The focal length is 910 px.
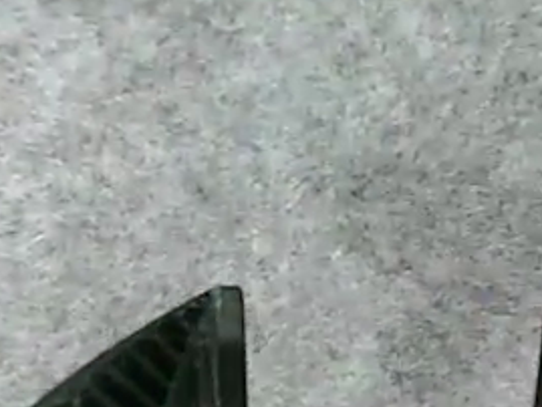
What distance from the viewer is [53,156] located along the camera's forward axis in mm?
156

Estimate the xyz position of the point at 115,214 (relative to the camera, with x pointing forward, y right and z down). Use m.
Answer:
(0.161, -0.027, 0.002)

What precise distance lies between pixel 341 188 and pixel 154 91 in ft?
0.118

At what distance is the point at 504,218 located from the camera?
0.159 meters

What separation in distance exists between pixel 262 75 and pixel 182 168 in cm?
2.2

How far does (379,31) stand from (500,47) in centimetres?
2.0

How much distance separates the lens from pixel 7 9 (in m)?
0.145

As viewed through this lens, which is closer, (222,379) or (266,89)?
(222,379)

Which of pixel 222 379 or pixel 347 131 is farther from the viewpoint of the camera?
pixel 347 131

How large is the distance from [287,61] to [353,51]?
0.011 m

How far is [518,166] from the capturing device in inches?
6.10

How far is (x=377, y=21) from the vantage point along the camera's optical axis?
145 millimetres

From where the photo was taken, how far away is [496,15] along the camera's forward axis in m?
0.144

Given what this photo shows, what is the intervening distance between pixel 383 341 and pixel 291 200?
34mm

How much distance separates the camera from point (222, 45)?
0.147 meters

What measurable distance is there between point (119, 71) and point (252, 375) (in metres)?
0.063

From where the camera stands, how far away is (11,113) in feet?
0.501

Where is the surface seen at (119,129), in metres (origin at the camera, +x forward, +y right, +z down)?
(0.154, -0.025, -0.012)

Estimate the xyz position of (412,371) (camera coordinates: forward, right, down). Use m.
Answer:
(0.173, 0.026, 0.031)

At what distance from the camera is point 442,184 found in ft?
0.515

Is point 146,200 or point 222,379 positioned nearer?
point 222,379
